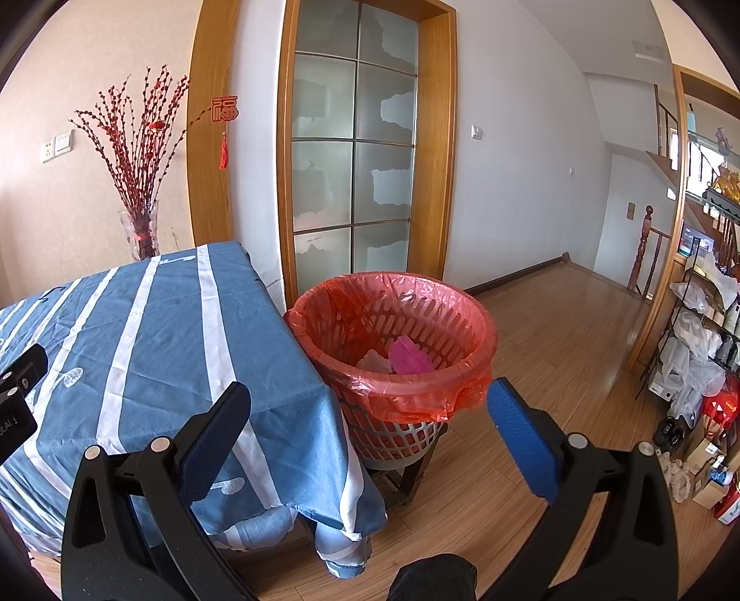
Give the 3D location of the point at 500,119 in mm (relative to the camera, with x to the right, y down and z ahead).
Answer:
(918, -1280, 1556)

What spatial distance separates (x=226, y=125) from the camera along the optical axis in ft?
2.666

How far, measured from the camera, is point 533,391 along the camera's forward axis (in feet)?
4.007

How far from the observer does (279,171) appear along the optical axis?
1003 millimetres

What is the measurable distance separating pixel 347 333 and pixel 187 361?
0.282 m

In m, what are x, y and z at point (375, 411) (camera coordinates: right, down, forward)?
(0.006, 0.116, 0.284)

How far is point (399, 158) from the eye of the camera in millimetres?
1616

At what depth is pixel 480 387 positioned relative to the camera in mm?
314

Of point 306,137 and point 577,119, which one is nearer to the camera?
point 306,137

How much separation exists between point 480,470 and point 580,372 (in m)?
0.991

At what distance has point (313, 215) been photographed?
4.852ft

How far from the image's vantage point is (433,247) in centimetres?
173.1

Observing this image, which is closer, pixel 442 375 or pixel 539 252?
pixel 442 375

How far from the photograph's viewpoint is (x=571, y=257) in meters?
3.331

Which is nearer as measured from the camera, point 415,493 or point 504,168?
point 415,493

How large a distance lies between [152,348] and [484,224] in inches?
79.78

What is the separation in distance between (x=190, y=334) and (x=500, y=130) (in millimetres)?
2131

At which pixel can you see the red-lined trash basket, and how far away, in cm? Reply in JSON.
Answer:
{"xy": [393, 393], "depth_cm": 26.7}
